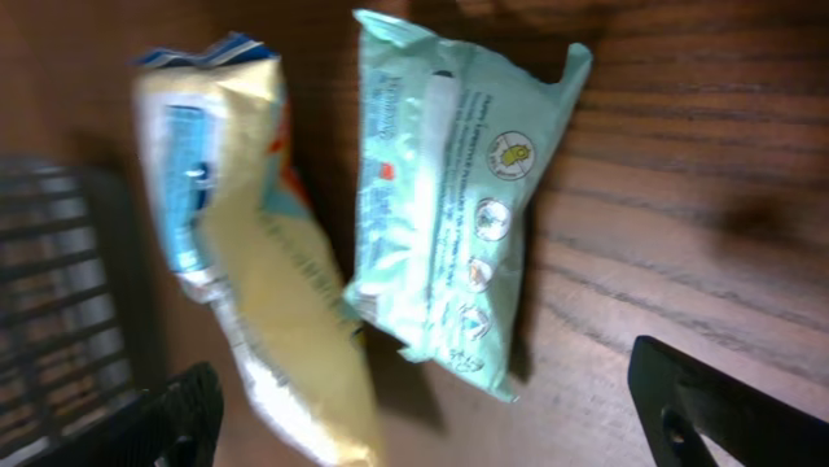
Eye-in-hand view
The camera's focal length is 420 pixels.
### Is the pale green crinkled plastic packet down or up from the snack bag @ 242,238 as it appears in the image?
Up

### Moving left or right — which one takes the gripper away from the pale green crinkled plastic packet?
Left

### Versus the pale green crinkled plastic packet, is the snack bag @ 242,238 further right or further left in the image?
Left

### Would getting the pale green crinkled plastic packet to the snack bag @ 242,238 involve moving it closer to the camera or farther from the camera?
Farther

